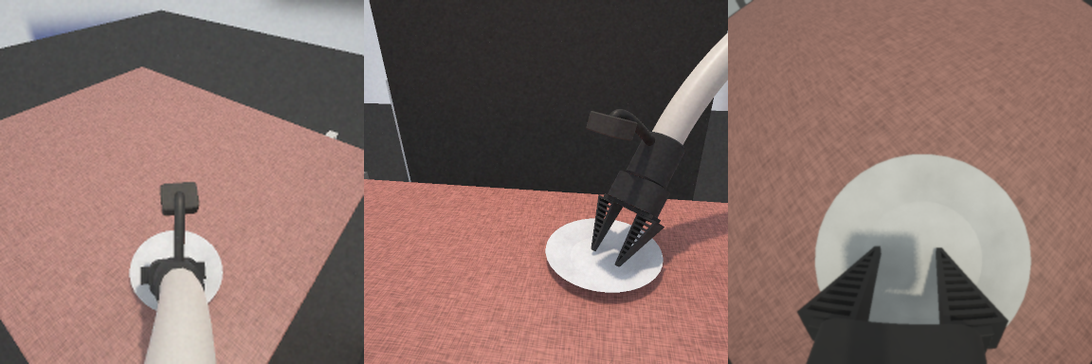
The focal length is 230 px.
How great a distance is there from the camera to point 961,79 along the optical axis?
233 mm

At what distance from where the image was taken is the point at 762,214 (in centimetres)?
19.9

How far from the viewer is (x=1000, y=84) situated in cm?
22.9

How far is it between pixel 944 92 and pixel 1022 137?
9.3 cm

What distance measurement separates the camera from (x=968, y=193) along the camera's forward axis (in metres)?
0.180

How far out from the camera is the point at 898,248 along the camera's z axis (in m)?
0.177

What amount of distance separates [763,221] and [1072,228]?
0.964 ft

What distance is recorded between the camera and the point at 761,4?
0.388 m

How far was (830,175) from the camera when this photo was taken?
20.6cm

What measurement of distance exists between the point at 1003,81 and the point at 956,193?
5.81 inches

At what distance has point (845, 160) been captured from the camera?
8.27 inches

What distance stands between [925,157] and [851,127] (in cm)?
8.7

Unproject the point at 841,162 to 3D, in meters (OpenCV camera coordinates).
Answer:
(-0.064, -0.018, 0.210)

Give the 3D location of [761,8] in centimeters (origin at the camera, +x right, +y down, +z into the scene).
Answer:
(-37.8, -42.5, 37.7)

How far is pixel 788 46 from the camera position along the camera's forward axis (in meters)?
0.287

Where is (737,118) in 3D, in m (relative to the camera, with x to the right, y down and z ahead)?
(-0.237, -0.086, 0.247)
